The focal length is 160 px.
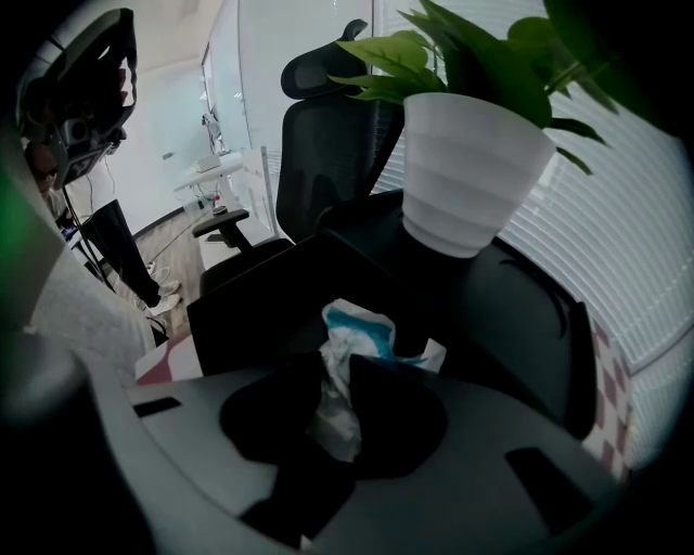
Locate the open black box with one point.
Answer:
(244, 302)

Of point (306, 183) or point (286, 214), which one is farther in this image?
point (286, 214)

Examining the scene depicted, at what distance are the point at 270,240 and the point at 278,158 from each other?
1.578ft

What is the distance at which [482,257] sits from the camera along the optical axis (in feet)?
0.373

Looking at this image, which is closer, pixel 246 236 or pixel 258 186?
pixel 258 186

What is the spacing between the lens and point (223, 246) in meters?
0.763

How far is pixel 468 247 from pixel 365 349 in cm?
10.6

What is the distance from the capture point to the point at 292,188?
0.527 meters

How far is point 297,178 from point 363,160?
273 mm

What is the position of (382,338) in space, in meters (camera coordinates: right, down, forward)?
(0.032, 0.047, 0.117)

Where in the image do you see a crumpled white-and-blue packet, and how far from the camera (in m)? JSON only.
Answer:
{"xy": [362, 325], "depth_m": 0.120}

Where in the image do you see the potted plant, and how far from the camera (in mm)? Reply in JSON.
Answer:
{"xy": [472, 164], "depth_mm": 60}

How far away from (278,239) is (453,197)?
84.3cm

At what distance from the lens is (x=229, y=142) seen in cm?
120.9

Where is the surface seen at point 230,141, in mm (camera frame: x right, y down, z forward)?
(-1097, -1358, 1179)

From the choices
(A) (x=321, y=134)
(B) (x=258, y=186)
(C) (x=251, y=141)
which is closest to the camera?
(A) (x=321, y=134)

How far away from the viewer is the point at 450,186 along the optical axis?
7.7cm

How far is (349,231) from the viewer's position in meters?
0.131

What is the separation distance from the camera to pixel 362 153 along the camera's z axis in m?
0.306

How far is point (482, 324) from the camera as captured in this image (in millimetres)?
78
